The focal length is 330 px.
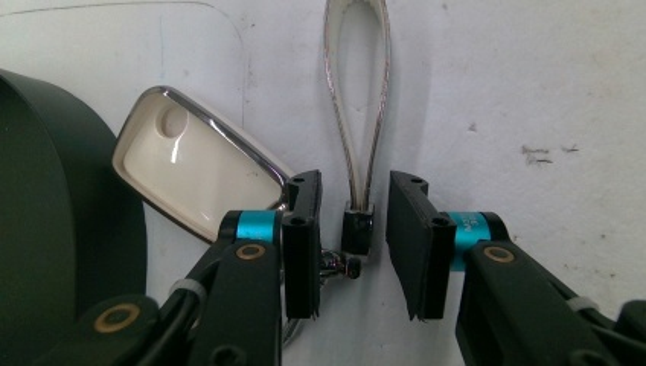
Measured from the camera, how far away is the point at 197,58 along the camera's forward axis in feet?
0.43

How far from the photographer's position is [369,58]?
0.376ft

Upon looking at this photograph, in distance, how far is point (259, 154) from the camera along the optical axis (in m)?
0.11

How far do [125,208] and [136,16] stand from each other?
0.261 feet

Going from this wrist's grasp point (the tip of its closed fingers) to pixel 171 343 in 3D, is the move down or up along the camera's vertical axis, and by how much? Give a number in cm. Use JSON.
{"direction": "down", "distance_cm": 1.8}

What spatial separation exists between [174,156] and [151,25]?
2.40 inches

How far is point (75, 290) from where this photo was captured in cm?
10.2

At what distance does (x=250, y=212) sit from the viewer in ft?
0.26

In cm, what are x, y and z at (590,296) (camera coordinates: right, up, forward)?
(8.2, -3.5, 10.0)

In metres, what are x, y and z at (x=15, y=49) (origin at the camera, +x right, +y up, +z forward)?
(-0.138, 0.060, 0.148)

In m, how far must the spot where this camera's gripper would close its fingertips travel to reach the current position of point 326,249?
0.02

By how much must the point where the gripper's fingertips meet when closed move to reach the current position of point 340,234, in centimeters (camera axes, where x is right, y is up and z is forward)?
(-0.4, -1.0, 0.3)

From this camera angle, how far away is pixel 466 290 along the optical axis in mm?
68

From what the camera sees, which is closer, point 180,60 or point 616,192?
point 616,192

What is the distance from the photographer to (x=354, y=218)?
0.321 feet

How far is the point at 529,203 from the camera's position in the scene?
10.4 centimetres

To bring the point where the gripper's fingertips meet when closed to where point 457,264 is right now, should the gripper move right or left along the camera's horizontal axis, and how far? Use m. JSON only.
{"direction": "right", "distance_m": 0.021}

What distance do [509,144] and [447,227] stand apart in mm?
55

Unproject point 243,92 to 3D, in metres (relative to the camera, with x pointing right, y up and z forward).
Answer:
(-0.030, 0.035, 0.126)

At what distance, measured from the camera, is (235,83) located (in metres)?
0.13

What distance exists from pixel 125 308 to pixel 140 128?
82mm

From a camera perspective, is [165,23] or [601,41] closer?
[601,41]

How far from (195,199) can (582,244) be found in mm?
125

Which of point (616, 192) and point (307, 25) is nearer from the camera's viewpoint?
point (616, 192)

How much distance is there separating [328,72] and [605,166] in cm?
9.1
